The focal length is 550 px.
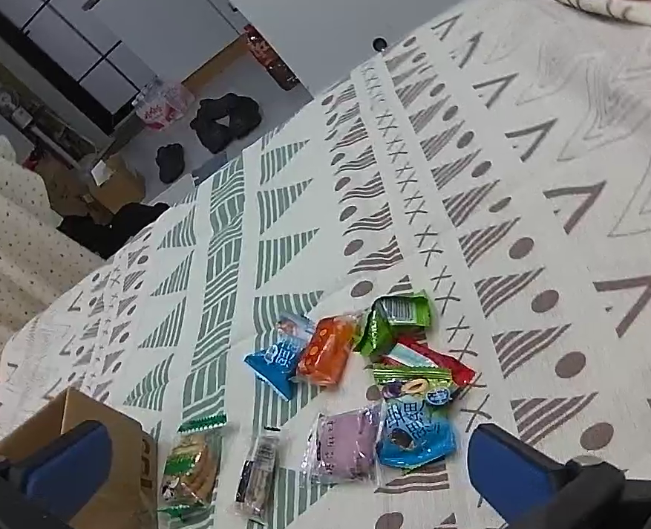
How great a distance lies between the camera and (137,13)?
8.121 feet

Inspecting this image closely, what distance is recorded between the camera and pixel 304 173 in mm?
583

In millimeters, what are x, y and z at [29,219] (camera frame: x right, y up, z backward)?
(-633, 103, -1068)

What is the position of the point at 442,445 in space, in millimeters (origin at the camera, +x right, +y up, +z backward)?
(65, -97, -286)

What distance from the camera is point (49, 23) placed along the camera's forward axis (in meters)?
2.864

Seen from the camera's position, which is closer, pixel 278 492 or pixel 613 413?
pixel 613 413

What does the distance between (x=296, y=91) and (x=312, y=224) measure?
154.3 centimetres

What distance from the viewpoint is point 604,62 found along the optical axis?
0.340m

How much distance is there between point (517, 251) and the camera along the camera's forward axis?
343 mm

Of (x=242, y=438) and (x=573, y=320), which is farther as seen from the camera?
(x=242, y=438)

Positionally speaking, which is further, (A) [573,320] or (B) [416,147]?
(B) [416,147]

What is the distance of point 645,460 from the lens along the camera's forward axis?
0.214 m

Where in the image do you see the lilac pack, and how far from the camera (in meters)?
(344, 443), 0.310 meters

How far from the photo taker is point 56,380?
692 millimetres

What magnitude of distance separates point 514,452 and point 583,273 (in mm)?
231

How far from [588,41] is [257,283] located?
35.5 cm

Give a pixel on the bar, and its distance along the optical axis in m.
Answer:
(259, 475), 0.340 m

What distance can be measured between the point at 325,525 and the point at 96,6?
2.805m

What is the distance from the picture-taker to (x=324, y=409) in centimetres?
36.7

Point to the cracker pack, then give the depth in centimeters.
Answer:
(191, 468), 37.0 centimeters
